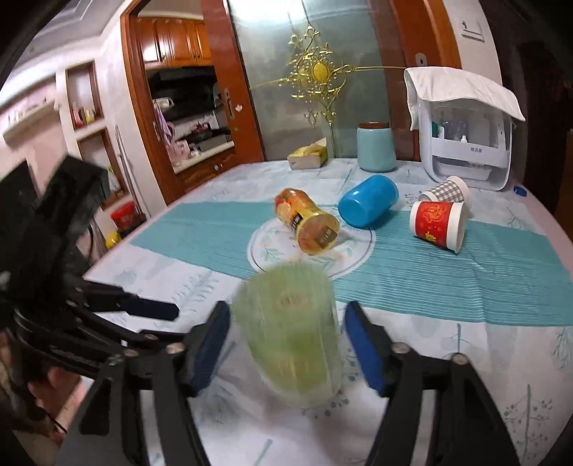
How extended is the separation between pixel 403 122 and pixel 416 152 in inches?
4.52

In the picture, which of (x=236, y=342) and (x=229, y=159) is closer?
(x=236, y=342)

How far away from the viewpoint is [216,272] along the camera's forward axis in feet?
1.03

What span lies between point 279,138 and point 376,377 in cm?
87.8

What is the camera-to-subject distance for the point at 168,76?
1.18 metres

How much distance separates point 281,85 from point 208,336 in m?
0.86

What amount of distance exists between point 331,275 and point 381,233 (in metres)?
0.12

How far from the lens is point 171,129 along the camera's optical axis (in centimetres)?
134.5

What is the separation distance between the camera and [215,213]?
1.637 feet

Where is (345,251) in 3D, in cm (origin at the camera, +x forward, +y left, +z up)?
(29.8, -8.0, -0.7)

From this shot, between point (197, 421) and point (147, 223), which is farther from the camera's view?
point (147, 223)

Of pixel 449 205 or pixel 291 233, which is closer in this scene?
pixel 449 205

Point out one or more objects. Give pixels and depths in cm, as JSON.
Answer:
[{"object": "pale green cup", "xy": [290, 333], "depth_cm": 9.4}]

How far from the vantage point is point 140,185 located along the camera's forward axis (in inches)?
54.41

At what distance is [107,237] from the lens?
125.2 cm

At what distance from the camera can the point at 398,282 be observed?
0.763ft

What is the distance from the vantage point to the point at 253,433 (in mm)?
128

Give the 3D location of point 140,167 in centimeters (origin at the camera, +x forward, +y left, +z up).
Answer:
(127.9, 108.4, 58.1)
